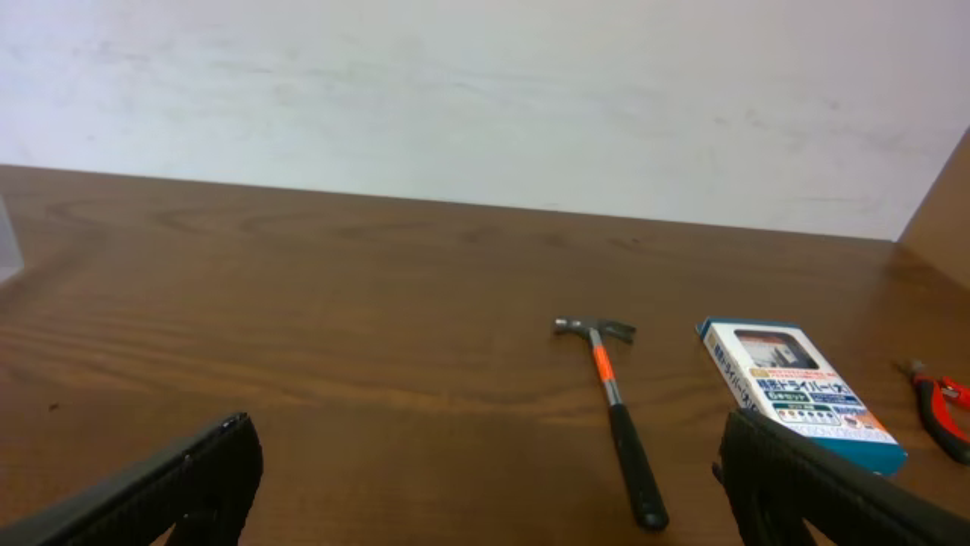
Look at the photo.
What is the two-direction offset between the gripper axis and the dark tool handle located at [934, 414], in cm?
right: 32.0, down: 16.5
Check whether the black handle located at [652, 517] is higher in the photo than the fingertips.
no
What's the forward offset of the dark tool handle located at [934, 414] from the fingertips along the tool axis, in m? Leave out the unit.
0.203
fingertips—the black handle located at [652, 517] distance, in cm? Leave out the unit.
21.5
